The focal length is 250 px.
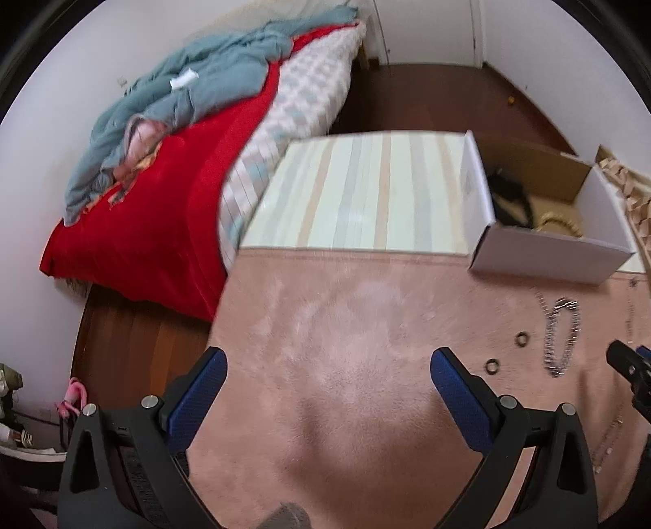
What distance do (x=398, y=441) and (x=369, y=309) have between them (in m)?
0.117

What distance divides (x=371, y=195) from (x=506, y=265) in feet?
0.541

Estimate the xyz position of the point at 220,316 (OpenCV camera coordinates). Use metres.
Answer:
(-0.116, 0.044, 0.251)

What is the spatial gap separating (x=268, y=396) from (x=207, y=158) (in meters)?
0.326

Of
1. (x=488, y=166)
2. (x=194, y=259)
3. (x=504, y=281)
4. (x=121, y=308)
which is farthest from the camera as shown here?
(x=121, y=308)

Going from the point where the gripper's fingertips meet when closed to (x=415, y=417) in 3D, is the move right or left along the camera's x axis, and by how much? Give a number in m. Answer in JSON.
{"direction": "right", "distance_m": 0.069}

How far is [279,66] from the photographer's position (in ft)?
1.720

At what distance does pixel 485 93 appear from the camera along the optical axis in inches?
41.85

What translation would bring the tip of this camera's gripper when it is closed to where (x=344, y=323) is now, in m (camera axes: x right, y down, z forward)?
(0.015, 0.006, 0.084)

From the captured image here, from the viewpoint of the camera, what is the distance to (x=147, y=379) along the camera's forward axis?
759 mm

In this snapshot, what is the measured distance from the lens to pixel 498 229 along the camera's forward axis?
0.471ft

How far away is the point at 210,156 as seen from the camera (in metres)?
0.308

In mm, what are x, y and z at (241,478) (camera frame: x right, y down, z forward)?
(-80, 189, 166)

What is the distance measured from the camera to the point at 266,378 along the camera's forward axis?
20.9 centimetres

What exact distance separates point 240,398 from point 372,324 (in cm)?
14.1

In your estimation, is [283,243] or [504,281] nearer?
[504,281]

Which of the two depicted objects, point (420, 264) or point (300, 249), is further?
point (300, 249)

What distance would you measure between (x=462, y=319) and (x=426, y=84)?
5.844ft

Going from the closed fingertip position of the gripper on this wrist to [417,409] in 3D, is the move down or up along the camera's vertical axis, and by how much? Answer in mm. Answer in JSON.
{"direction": "down", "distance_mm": 69}

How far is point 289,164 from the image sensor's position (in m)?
0.337

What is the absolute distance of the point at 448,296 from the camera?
0.657ft

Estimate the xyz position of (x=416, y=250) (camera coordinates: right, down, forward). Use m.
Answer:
(0.085, -0.025, 0.228)

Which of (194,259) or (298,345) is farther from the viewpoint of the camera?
(194,259)

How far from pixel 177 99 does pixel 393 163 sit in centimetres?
61.0

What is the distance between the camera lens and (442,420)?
0.156 meters

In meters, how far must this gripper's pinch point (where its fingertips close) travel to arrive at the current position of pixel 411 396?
0.099

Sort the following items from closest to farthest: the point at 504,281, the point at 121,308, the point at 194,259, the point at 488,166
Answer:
the point at 504,281 < the point at 488,166 < the point at 194,259 < the point at 121,308
